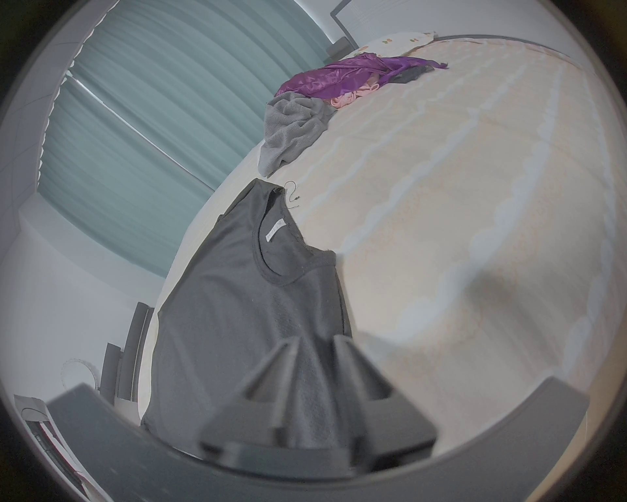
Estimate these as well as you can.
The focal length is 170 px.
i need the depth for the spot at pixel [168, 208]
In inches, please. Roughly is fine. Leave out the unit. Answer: 57
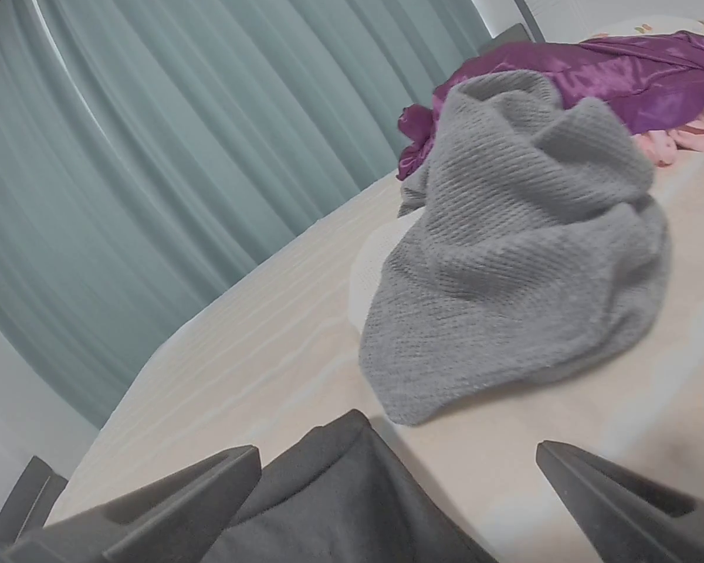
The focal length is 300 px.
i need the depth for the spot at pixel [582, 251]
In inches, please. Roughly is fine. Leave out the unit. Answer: 3
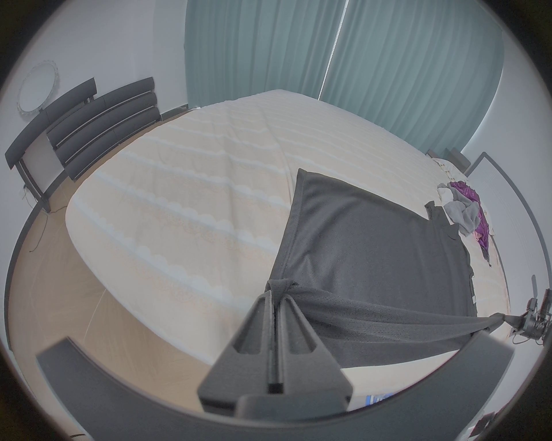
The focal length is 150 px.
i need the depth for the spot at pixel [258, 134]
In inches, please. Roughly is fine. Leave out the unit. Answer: 14
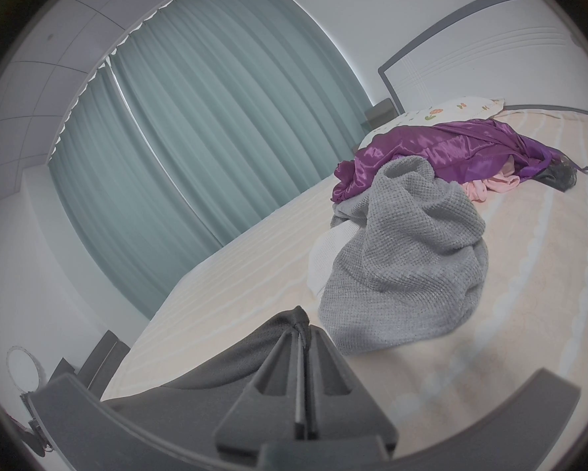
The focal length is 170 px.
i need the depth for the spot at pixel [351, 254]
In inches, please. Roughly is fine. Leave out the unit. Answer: 7
